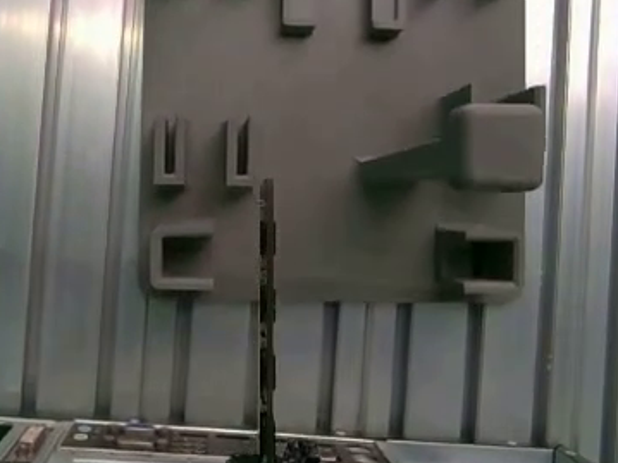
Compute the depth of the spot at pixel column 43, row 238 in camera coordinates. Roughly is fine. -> Roughly 35 cm.
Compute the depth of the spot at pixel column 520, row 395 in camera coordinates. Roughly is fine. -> Roughly 39 cm.
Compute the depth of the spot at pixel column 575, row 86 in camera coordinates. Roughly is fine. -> Roughly 39 cm.
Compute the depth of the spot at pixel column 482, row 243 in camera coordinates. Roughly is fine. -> Roughly 36 cm.
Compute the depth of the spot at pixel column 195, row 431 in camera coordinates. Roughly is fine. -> Roughly 35 cm.
